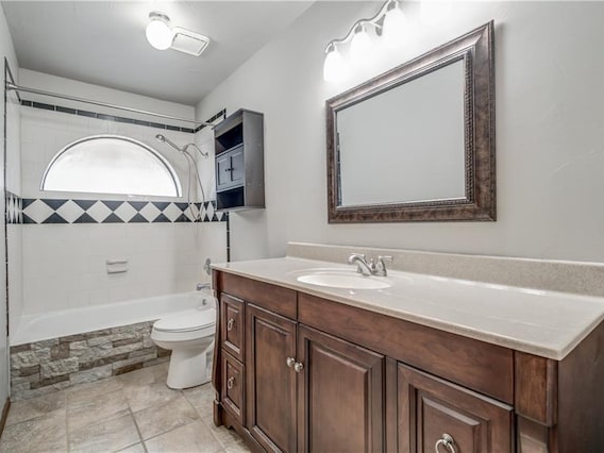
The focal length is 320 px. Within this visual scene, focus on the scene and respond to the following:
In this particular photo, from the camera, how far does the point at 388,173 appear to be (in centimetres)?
149

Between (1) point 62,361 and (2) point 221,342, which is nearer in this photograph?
(2) point 221,342

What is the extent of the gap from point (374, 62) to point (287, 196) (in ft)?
3.13

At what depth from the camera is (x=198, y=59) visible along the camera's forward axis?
247cm

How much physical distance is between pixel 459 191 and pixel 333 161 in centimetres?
71

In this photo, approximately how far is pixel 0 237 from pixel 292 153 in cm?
175

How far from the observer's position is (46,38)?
2.18 meters

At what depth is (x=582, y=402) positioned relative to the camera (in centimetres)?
70

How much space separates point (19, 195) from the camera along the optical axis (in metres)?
2.55

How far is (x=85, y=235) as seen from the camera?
286cm

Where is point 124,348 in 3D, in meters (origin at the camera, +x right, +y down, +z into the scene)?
(-1.39, 0.96, 2.49)

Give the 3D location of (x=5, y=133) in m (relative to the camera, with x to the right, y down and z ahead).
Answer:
(-1.89, -0.59, 2.02)

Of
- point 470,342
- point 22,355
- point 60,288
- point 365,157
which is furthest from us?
point 60,288

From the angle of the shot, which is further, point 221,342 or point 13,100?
point 13,100

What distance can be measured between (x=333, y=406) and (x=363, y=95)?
136 centimetres

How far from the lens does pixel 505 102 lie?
1.08 meters

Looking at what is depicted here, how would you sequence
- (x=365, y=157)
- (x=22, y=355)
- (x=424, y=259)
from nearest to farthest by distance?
(x=424, y=259) < (x=365, y=157) < (x=22, y=355)

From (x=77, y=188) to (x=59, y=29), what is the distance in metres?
1.36

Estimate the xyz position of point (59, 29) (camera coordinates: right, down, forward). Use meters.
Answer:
(-1.60, -1.30, 2.09)

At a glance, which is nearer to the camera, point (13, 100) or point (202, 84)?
point (13, 100)

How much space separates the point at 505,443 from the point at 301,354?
678mm

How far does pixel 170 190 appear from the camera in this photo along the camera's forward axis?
3392 millimetres

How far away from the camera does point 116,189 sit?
312 cm
